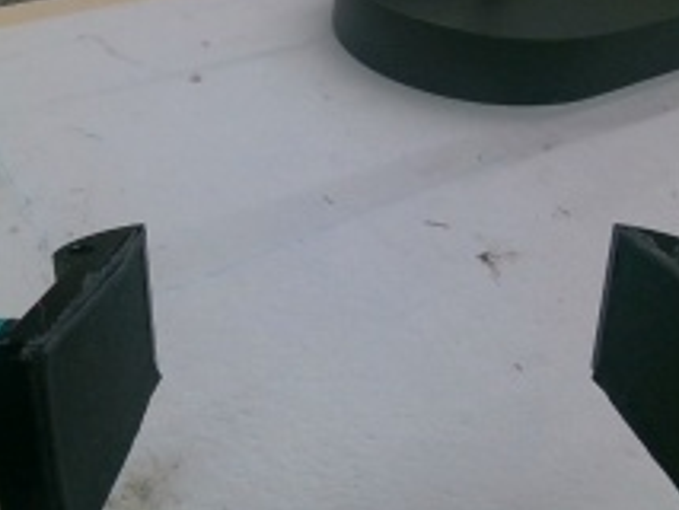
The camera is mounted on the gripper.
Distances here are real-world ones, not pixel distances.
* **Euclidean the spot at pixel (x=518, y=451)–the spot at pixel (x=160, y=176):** 154 mm.
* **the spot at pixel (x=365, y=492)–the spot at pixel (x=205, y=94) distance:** 193 mm.
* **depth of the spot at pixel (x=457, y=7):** 376 mm.
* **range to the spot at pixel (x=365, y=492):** 163 mm.
